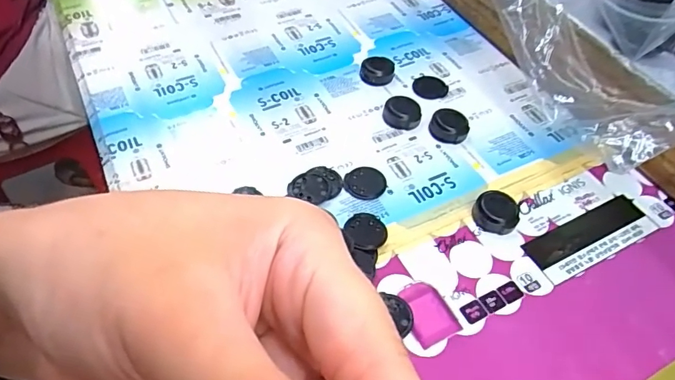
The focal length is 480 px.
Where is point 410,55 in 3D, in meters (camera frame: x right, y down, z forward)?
(0.069, -0.126, 0.453)

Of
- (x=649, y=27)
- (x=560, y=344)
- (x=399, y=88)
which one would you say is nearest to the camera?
(x=560, y=344)

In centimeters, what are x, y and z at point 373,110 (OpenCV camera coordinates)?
(3.0, -6.7, 40.5)

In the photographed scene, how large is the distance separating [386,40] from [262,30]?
121 mm

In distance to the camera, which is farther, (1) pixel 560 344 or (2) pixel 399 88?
(2) pixel 399 88

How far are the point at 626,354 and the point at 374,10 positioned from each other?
38.0 centimetres

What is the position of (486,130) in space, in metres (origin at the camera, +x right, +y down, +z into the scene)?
(0.122, -0.049, 0.394)

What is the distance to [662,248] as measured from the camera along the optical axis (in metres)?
0.329

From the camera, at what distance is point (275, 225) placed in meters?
0.106

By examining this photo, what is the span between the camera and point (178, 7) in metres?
0.493

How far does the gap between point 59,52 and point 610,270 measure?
0.709m

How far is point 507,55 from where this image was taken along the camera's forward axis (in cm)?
45.7

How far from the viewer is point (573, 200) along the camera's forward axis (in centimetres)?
35.1

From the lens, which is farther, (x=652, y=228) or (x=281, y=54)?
(x=281, y=54)

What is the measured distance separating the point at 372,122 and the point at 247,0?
21.2cm

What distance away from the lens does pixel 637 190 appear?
0.357 metres

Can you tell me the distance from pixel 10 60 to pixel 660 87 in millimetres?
744

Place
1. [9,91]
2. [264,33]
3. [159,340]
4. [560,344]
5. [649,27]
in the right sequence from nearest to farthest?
[159,340], [560,344], [649,27], [264,33], [9,91]

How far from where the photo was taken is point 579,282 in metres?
0.311

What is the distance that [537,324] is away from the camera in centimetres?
29.3

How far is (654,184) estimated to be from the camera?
14.08 inches

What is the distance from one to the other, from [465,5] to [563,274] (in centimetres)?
29.6

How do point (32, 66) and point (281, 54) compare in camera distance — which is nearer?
point (281, 54)
